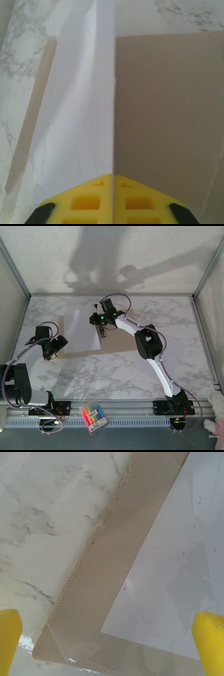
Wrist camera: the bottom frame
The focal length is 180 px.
Looking at the image, how far left or right of the fingertips is the folder near (96, 582)? I need it in cm. Left 0.7 centimetres.
If the hand keeps moving straight where it points, how far until the fingertips are level with the folder near (96, 582)? I need it in cm. ~3.5 centimetres.
